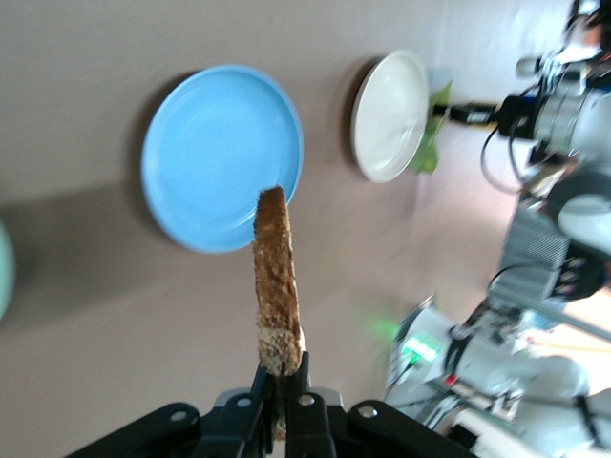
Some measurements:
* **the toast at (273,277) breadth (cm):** 1.4
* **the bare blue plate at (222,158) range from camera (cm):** 41.5
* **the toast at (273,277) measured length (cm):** 7.5
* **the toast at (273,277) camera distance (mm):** 128
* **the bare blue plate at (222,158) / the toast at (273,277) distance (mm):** 314
